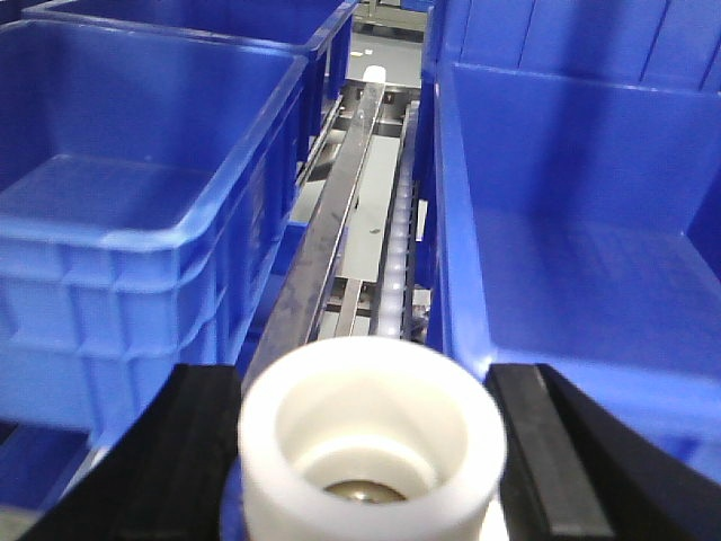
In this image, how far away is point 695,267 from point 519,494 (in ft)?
1.96

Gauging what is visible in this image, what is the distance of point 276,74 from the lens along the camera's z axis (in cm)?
59.4

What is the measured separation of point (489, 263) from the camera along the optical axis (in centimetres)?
57.2

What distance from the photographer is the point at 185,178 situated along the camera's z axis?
0.65 metres

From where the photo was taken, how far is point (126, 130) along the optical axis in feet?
2.14

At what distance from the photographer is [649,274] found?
585 millimetres

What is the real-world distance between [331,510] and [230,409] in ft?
0.11

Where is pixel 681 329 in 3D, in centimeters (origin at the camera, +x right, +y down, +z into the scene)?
(29.1, 7.0, 51.1)

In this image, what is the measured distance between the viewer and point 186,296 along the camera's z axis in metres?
0.30

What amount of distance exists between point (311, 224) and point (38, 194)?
290mm

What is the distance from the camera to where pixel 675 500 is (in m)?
0.07

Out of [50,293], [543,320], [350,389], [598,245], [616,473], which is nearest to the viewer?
[616,473]

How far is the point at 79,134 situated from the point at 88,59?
0.10 m

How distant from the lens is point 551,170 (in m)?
0.64

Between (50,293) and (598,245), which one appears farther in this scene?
(598,245)

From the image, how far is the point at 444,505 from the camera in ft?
0.26

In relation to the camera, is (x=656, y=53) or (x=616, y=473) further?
(x=656, y=53)

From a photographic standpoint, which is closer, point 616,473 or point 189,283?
point 616,473

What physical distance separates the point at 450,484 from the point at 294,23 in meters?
1.13

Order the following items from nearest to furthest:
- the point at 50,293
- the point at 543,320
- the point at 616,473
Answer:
1. the point at 616,473
2. the point at 50,293
3. the point at 543,320

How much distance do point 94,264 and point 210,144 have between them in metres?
0.39

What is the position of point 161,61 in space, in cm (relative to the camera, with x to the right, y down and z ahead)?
(-21.2, -20.5, 60.0)

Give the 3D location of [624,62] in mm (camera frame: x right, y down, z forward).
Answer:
(271, -195, 576)
